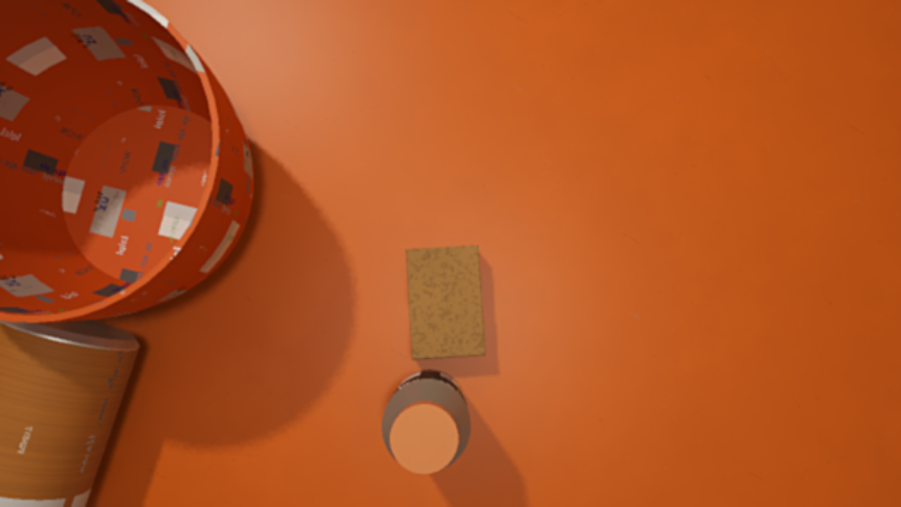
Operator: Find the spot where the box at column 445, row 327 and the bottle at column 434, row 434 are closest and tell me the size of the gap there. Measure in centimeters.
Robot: 0.7
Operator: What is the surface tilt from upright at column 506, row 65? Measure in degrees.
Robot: 90
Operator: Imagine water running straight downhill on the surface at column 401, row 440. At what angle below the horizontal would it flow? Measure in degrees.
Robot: 0
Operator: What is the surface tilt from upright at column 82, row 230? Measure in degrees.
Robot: 90
